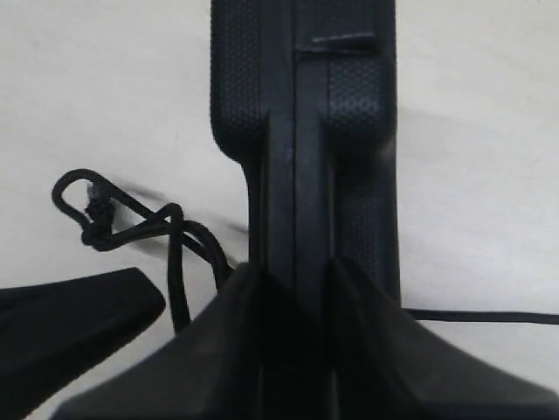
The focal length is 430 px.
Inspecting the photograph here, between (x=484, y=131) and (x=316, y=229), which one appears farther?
(x=484, y=131)

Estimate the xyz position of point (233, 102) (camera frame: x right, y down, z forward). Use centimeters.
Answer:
(-1.3, -2.3, 12.3)

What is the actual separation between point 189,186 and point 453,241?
206 mm

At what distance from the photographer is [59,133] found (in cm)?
36.7

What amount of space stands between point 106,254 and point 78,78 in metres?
0.151

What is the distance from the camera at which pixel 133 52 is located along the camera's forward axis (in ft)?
1.198

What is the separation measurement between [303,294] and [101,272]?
0.930 ft

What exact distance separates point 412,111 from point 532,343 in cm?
18.2

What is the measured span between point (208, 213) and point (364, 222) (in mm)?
219

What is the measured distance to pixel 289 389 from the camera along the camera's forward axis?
0.110m

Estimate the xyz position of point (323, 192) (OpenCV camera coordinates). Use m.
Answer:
(0.012, 0.002, 0.116)

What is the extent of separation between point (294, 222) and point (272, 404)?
0.153 ft

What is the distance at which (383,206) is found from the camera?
0.464 ft

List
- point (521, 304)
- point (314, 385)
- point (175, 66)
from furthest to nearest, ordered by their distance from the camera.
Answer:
point (175, 66) → point (521, 304) → point (314, 385)

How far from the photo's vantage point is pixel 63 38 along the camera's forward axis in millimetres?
376

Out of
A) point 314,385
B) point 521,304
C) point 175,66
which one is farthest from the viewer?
point 175,66

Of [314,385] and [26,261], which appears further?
[26,261]

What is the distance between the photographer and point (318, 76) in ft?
0.394

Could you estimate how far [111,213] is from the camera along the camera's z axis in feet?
1.140

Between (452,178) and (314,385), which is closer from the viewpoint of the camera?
(314,385)

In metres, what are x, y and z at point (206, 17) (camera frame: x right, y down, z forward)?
(-0.060, -0.138, 0.358)

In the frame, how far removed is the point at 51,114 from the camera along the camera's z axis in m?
0.370

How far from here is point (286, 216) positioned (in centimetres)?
11.6
